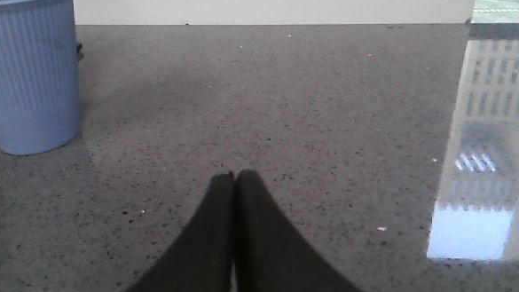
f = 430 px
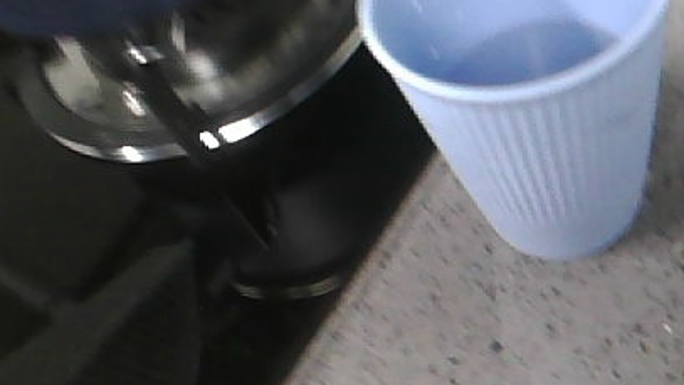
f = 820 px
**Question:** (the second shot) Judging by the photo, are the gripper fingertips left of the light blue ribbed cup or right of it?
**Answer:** left

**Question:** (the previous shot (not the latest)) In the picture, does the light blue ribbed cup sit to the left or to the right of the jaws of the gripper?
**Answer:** left

